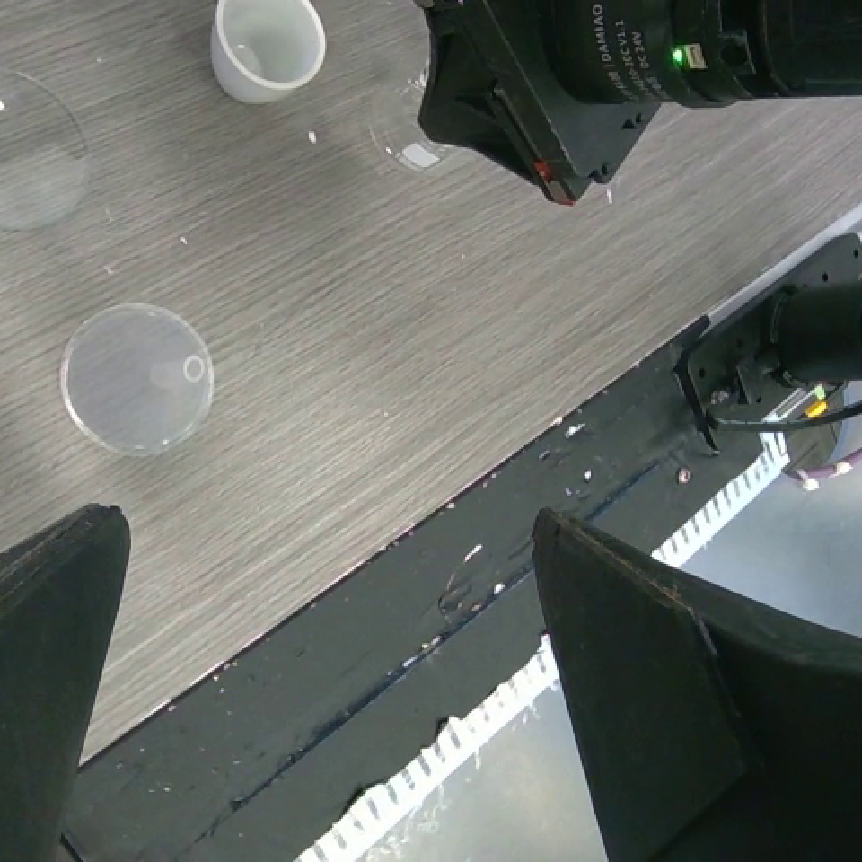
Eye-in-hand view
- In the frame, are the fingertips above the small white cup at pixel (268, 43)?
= No
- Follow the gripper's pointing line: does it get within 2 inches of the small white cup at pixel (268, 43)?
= Yes
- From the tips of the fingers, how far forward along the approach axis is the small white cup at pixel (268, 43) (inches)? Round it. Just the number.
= 10
